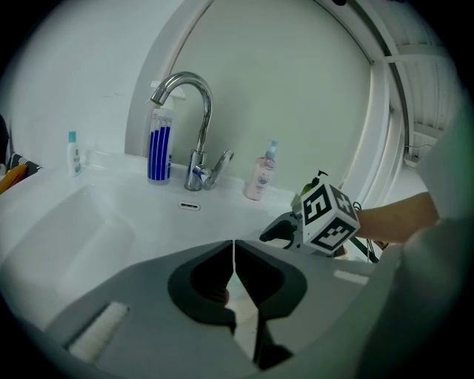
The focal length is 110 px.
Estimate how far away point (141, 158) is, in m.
0.292
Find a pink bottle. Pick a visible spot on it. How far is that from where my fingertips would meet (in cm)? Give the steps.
Where the fingertips would meet: at (241, 238), depth ≈ 11.0 cm
Pink bottle: at (264, 172), depth ≈ 32.0 cm
Forward = object depth − fingertip depth = 32.0 − 11.0 = 21.0 cm
Right of the fingertips ≈ 8.1 cm
Down from the fingertips ≈ -9.7 cm
Total distance = √(forward² + right² + down²) = √(21.0² + 8.1² + (-9.7)²) = 24.5 cm
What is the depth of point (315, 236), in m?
0.123
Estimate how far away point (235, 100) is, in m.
0.406
